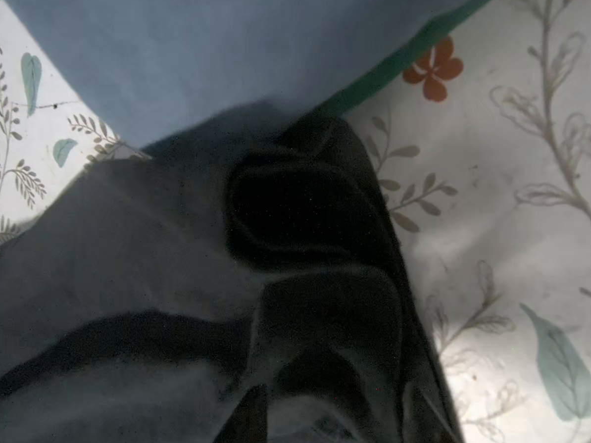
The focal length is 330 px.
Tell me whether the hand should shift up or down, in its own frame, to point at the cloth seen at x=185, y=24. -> Shift up.
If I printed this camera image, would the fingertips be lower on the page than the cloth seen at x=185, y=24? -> Yes.
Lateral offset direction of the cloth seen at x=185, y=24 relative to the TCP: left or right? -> Hmm, left.
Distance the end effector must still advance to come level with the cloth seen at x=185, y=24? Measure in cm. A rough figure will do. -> 2cm.
